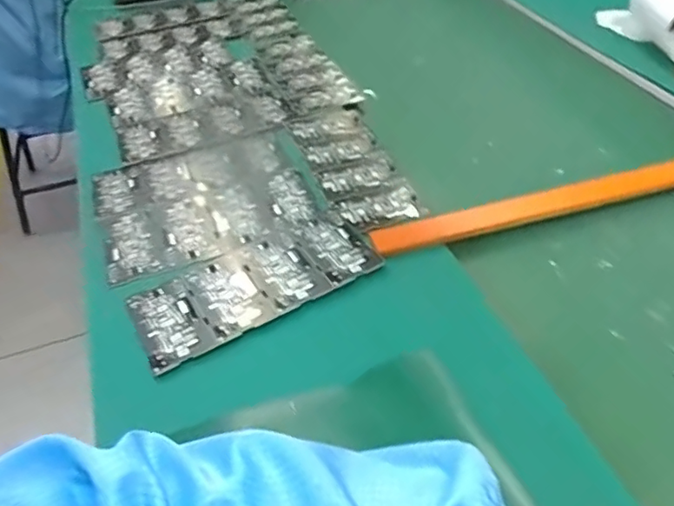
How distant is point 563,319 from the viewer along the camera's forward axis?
50.0cm

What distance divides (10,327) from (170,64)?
1.04 meters

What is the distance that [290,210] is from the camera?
60.7 cm

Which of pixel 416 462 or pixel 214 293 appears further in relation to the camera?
pixel 214 293

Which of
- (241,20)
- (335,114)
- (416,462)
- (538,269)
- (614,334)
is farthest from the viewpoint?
(241,20)

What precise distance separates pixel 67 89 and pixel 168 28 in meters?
0.66

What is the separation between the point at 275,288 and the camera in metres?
0.53

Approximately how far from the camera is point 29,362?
59.26 inches

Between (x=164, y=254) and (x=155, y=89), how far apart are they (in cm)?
37.1

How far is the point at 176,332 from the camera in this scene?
19.58 inches

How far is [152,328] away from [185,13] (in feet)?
2.68

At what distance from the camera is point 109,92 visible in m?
0.83

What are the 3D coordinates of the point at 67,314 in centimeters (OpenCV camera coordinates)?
(-73.2, 16.6, 153.4)

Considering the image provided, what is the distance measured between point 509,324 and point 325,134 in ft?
1.12

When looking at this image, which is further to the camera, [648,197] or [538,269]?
[648,197]

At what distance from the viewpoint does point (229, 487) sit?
0.31 meters

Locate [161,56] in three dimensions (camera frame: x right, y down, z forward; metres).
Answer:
(-0.281, -0.313, 0.902)

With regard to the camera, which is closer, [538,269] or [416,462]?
[416,462]

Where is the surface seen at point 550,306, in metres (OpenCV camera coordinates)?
(0.193, 0.048, 0.511)

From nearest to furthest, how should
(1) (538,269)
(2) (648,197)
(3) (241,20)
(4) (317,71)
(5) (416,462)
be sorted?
(5) (416,462), (1) (538,269), (2) (648,197), (4) (317,71), (3) (241,20)

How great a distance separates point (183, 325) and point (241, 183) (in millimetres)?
205

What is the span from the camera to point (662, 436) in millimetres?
427

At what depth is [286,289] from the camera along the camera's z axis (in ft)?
1.71
